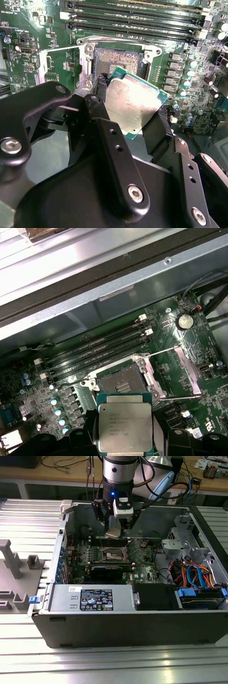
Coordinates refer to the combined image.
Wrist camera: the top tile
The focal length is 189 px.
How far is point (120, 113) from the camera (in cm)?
14.8
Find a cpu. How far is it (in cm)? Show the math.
Location: (130, 101)
Opposite edges: (109, 81), (150, 117)
Span in pixels = √((150 − 109)² + (117 − 81)²) = 55 px
Actual span ≈ 4.3 cm
Depth = focal length × actual span / span in pixels = 189 × 4.3 / 55 = 14.8 cm
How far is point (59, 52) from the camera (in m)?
0.23
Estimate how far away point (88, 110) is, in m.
0.10
